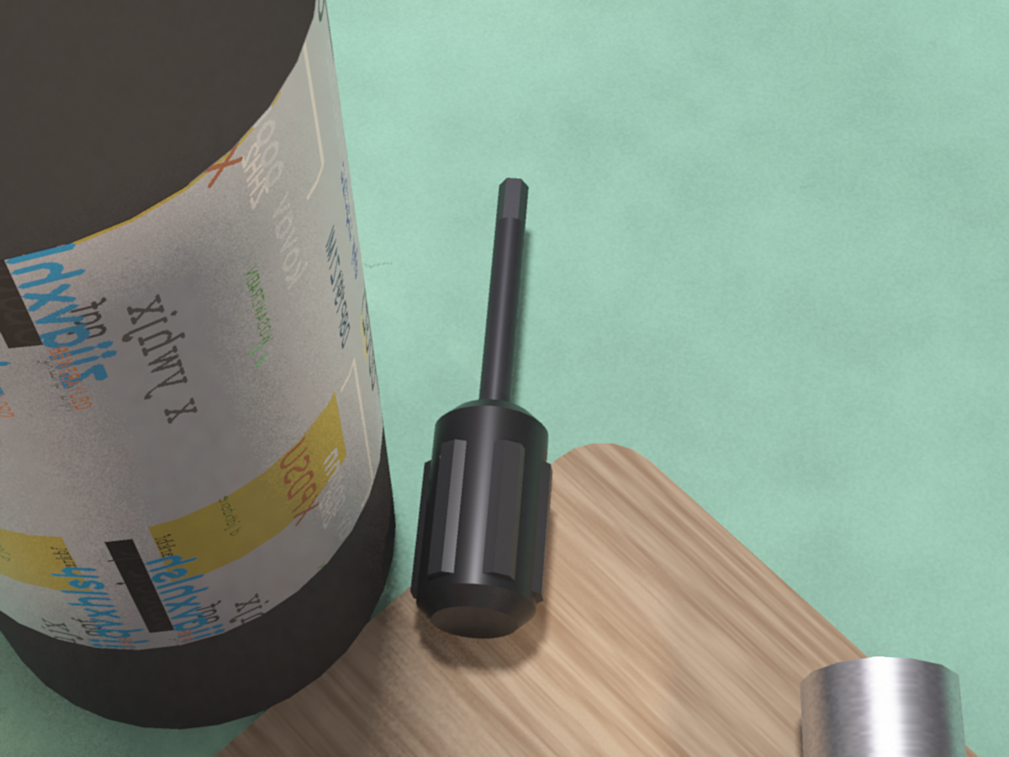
Input: Is the screwdriver at column 488, row 475 out past 50 cm from the camera? Answer yes or no.
Output: no
Input: distance from the screwdriver at column 488, row 475 to point column 946, row 696? (in centimetres) Tell me briefly.
Output: Approximately 8.5 cm.
Input: How far away does point column 866, row 170 sit from the point where this was shot? (in centimetres) Answer in a sentence.
Output: That's 37.0 cm.
Input: What's the distance to point column 946, row 696 from the camera position? (in centimetres) Answer in a sentence.
Output: It's 28.8 cm away.
Input: Please report the distance between the lens and point column 98, row 274. (in centimetres) Answer in a sentence.
Output: The camera is 18.7 cm from point column 98, row 274.
Input: I'd like the distance from the camera to point column 412, row 593. (in centimetres) Tell me briefly.
Output: 31.1 cm from the camera.
Input: In terms of distance from the camera, does point column 601, row 542 exceed point column 834, row 109? Answer yes or no.
Output: no
Input: Tell me the distance from the camera to point column 419, row 270. (in centimetres) Tell me briefly.
Output: About 35.8 cm.
